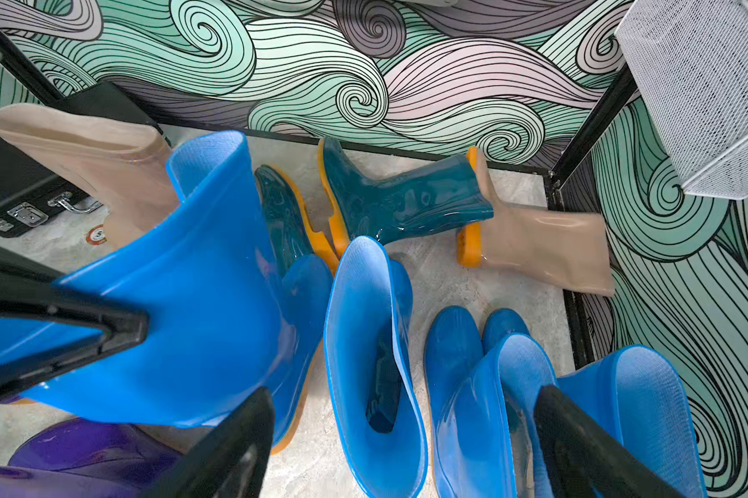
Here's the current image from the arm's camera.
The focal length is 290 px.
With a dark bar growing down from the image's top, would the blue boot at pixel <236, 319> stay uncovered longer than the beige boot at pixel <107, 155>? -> yes
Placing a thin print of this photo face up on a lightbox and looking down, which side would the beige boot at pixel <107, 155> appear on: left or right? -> left
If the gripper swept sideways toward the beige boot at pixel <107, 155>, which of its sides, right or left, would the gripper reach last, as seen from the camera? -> left
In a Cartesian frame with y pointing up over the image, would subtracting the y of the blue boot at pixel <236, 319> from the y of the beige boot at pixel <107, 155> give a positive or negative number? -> positive
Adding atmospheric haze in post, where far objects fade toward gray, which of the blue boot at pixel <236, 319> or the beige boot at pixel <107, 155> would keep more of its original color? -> the blue boot
